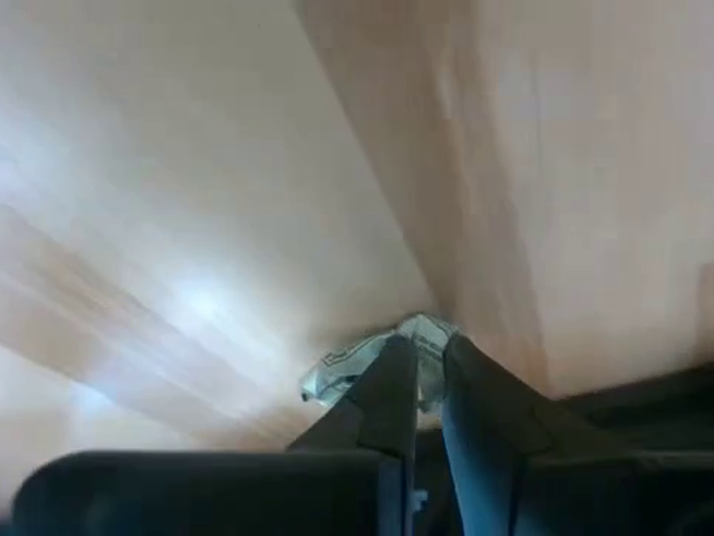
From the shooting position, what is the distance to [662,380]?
0.455 feet

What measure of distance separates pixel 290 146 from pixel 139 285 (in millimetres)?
44

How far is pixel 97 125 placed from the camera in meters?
0.066

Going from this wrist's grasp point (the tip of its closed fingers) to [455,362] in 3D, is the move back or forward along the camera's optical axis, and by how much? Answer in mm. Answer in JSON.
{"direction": "back", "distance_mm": 20}

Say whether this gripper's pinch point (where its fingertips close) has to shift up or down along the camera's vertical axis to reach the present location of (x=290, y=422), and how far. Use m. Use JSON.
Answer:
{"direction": "down", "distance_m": 0.027}

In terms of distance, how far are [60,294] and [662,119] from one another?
0.107m

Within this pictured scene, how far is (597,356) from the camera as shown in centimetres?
12.5

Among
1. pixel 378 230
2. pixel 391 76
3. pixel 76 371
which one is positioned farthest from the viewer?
pixel 76 371

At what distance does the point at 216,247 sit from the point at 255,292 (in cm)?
1.4

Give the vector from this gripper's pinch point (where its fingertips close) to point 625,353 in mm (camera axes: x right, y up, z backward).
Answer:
(56, -4, -16)

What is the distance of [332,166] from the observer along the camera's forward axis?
0.239 ft

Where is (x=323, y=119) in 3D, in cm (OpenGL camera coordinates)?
(-0.5, 2.0, -6.7)

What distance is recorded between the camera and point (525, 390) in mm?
75

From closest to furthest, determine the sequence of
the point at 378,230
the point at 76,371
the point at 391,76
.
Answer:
the point at 391,76 → the point at 378,230 → the point at 76,371

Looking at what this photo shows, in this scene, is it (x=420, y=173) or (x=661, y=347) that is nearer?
(x=420, y=173)

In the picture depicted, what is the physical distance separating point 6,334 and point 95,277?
30mm

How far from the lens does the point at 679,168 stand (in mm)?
76

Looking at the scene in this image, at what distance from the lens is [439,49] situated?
0.196 feet

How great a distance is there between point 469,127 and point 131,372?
9.7cm

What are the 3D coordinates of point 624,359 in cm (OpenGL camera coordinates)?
(7.3, -2.5, -12.8)

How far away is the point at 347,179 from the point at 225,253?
2.7 centimetres

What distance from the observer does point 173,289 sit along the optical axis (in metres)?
0.094

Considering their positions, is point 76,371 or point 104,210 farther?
point 76,371

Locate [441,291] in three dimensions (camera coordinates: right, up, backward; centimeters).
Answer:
(1.7, -0.5, -9.9)

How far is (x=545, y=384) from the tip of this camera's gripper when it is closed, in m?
0.050

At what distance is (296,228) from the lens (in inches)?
3.26
